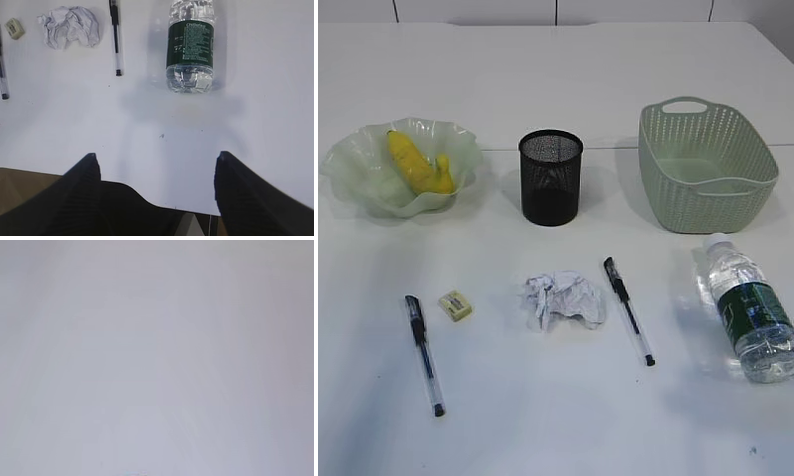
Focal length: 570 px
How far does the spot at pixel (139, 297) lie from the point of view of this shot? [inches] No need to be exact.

Maybe 13 inches.

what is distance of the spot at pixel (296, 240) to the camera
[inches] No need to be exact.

Looks like 12 inches.

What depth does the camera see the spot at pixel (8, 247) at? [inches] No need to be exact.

I'd estimate 13 inches.

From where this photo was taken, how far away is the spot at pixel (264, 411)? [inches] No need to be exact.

The depth is 13 inches.

